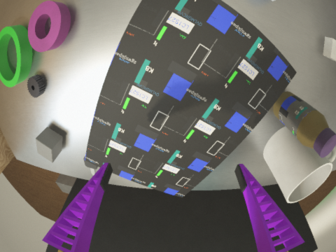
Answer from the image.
[request] Give the range difference of the key located at x=90, y=166 relative to the book located at x=183, y=93. In mm, please.
[reply] 108
[request] Hey, which is nearer the camera, point x=26, y=100 or the bottle located at x=305, y=123?
[reply] bottle located at x=305, y=123
[request] Give the depth of the gear located at x=38, y=86 relative to the camera. In mm, please.
[reply] 151
[request] Guess how far the block located at x=49, y=144 is from the lens. In mm, please.
[reply] 186
